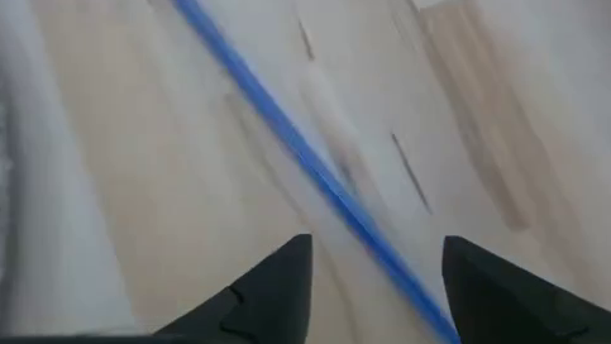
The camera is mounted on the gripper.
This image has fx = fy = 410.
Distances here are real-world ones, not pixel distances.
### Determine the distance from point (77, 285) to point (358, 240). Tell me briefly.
Somewhere around 8.9 cm.

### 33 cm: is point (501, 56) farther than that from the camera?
No.

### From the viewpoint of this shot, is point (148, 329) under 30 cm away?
Yes.

